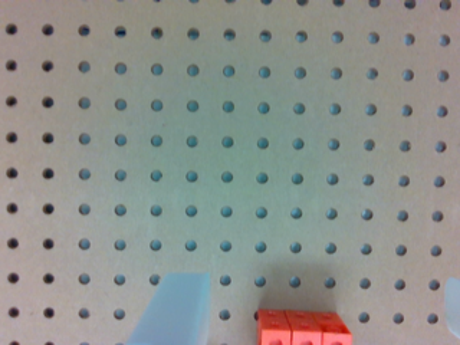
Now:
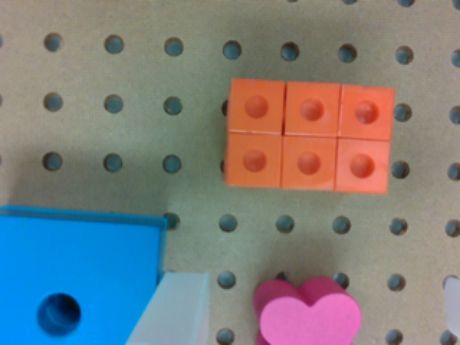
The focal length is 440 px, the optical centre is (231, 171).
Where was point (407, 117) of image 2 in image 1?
[367, 319]
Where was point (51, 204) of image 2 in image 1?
out of view
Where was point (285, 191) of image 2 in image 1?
out of view
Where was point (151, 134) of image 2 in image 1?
[212, 333]
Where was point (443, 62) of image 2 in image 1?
[389, 288]
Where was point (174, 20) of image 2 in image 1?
[226, 266]
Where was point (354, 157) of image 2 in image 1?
out of view
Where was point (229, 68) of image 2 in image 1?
[258, 293]
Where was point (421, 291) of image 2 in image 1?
out of view
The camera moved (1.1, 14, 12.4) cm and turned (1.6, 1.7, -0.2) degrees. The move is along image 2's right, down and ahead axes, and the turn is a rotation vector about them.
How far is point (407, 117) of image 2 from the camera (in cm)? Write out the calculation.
In image 1: (367, 319)
Lens distortion: small
With the camera's turn undone = (367, 319) rotated by (-1.6, -1.7, 0.2) degrees = (354, 332)
Parallax in y = 332 − 117 = 215 px
Pixels from centre = 332 − 171 = 161 px
Depth = (focal length × move down − pixels from centre × move ahead) / parallax = (440 × 14 − 161 × 12.4) / 215 = (6160 − 1996.4) / 215 = 4163.6 / 215 = 19.4 cm
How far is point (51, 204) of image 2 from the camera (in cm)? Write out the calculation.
In image 1: out of view, so can't triangulate
Estimated depth ≈ 18.7 cm
